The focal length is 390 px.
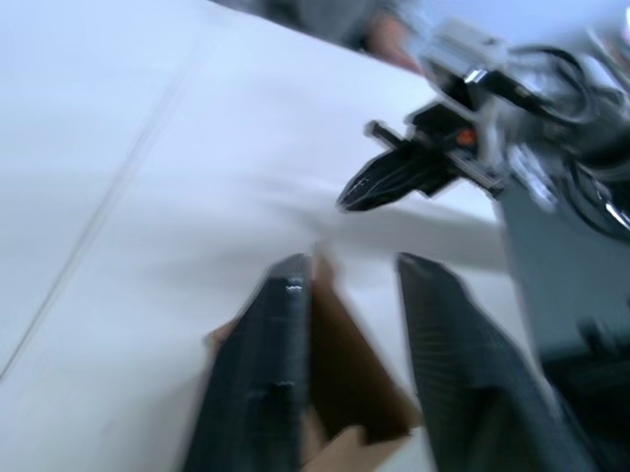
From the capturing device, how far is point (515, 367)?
0.064 m

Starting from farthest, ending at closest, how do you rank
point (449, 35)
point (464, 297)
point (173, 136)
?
point (173, 136), point (449, 35), point (464, 297)

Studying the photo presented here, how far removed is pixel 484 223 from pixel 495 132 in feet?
0.600

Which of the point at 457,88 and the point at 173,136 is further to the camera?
the point at 173,136

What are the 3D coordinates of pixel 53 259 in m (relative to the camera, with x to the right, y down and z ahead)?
(-0.177, 0.016, 0.258)

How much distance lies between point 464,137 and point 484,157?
0.021 meters

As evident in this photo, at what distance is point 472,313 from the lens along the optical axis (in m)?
0.071

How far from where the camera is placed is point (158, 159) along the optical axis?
0.342 metres

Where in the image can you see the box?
(344,383)

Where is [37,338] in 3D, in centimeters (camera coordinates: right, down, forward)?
(-16.5, 6.2, 22.7)

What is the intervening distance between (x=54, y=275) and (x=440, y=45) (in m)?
0.289

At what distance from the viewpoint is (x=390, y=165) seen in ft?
0.957

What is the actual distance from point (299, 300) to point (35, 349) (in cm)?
22.7

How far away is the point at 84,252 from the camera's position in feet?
0.879

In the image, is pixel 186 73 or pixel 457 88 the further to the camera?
pixel 186 73

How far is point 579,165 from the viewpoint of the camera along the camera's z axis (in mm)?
315

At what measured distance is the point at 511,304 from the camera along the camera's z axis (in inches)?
14.41

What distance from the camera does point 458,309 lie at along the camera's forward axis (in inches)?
2.84
